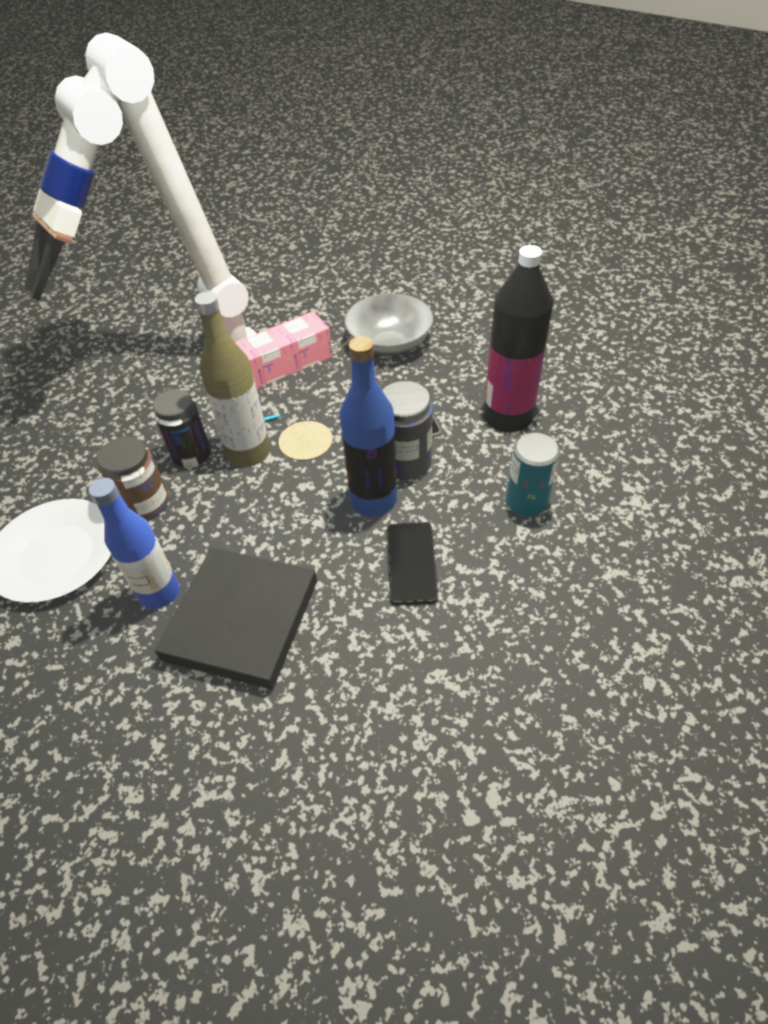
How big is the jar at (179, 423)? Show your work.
Real span ≈ 13.2 cm
Edge pixels: (168, 390), (195, 466)
Apparent span = sqrt((195 - 168)^2 + (466 - 390)^2) = 81 px
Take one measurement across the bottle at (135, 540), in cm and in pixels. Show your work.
Real span ≈ 5.8 cm
Edge pixels: (110, 553), (152, 532)
Apparent span = sqrt((152 - 110)^2 + (553 - 532)^2) = 47 px
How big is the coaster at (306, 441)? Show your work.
Real span ≈ 9.0 cm
Edge pixels: (279, 441), (331, 441)
Apparent span = 331 - 279 = 52 px
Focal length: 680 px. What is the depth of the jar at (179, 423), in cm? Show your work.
Depth = focal length * real span / apparent span = 680 * 13.2 / 81 = 110.8 cm
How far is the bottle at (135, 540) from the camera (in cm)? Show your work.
Depth = focal length * real span / apparent span = 680 * 5.8 / 47 = 83.9 cm
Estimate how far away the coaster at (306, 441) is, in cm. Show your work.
Depth = focal length * real span / apparent span = 680 * 9.0 / 52 = 117.7 cm
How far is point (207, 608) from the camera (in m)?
0.935
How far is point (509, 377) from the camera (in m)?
1.083
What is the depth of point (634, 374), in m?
1.255
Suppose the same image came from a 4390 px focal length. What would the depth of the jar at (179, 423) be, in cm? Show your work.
Depth = focal length * real span / apparent span = 4390 * 13.2 / 81 = 715.4 cm
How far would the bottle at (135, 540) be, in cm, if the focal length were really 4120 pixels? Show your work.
Depth = focal length * real span / apparent span = 4120 * 5.8 / 47 = 508.4 cm
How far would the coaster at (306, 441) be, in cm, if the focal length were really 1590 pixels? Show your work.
Depth = focal length * real span / apparent span = 1590 * 9.0 / 52 = 275.2 cm
